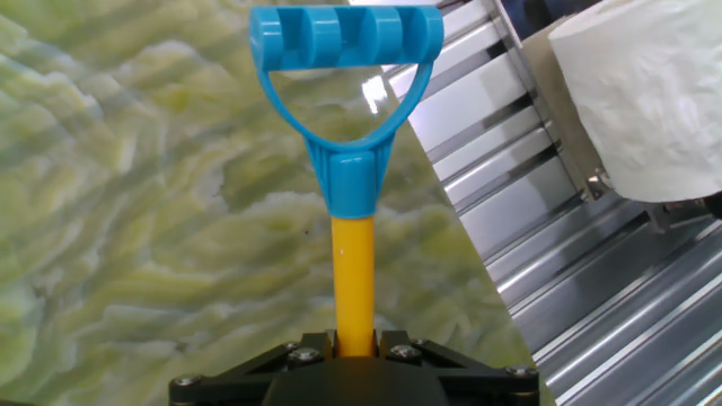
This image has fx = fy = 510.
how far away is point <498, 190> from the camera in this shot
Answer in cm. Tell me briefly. Point <498, 190> has a depth from the camera of 34.4cm.
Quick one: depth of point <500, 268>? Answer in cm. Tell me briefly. From the viewpoint of this photo, point <500, 268> is 34.7cm away.
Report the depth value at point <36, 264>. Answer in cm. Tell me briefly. The camera is separated from point <36, 264> by 27.8cm.
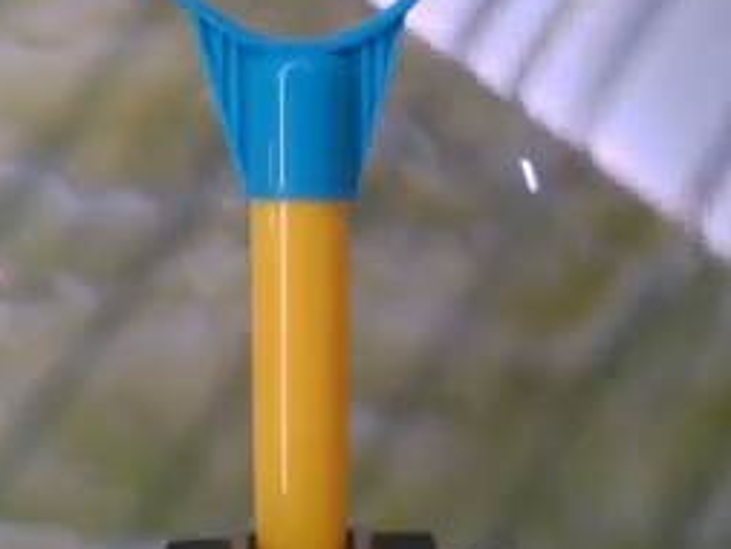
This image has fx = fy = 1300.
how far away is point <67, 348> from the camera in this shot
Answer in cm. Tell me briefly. Point <67, 348> has a depth from the camera of 35.0cm.
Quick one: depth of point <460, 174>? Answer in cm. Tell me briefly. From the viewpoint of this photo, point <460, 174> is 36.6cm away.
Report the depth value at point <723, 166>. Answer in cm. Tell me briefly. The camera is separated from point <723, 166> by 37.6cm.
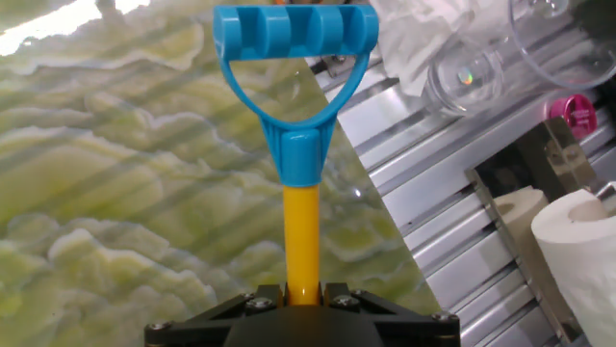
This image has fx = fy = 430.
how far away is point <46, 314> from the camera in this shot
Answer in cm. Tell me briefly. Point <46, 314> has a depth from the camera of 30.8cm.
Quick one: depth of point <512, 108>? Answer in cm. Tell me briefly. From the viewpoint of this photo, point <512, 108> is 41.1cm away.
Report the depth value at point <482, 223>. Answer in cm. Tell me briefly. The camera is separated from point <482, 223> by 39.2cm.
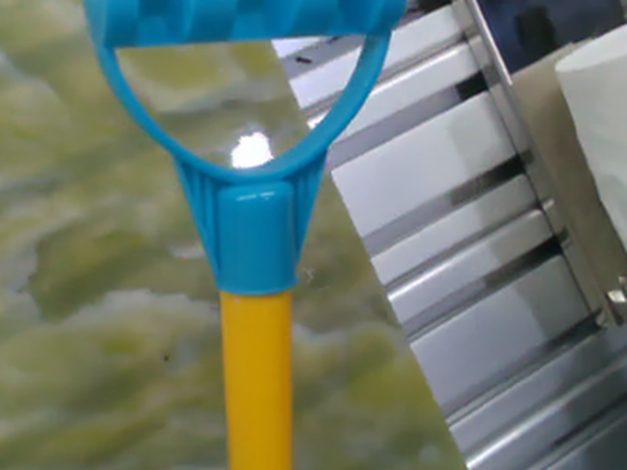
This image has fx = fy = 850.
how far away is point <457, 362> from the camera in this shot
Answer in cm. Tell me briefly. Point <457, 362> has a depth from the camera of 36.3cm.
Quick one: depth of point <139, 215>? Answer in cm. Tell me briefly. From the viewpoint of this photo, point <139, 215> is 31.6cm away.
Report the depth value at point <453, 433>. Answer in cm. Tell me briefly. The camera is separated from point <453, 433> by 36.1cm.
